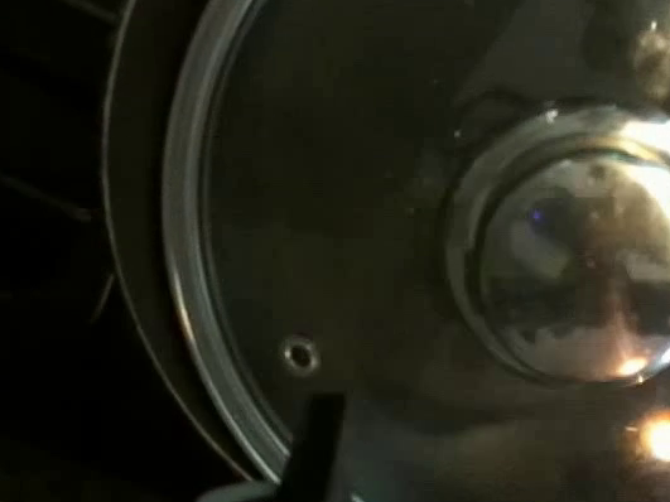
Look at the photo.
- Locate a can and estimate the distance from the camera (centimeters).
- Not in the image.
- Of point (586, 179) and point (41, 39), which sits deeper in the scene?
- Point (41, 39).
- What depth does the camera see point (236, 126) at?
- Roughly 20.2 centimetres.
